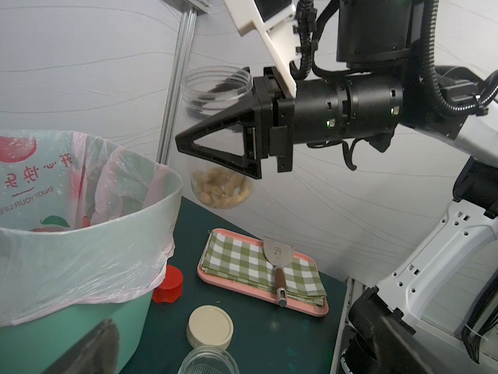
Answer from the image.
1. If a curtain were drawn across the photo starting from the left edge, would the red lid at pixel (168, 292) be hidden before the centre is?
yes
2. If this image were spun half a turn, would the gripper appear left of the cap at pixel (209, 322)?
yes
